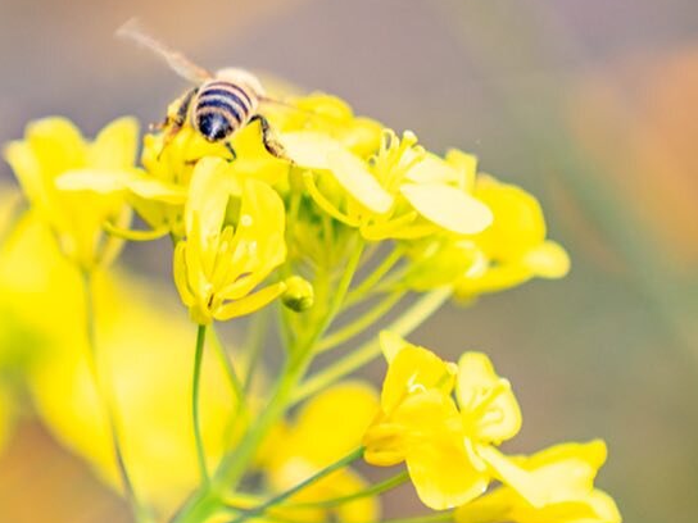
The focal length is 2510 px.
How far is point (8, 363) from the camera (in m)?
0.185
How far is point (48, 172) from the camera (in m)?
0.133
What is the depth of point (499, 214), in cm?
12.9
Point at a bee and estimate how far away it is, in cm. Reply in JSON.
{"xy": [211, 99], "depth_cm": 13.7}
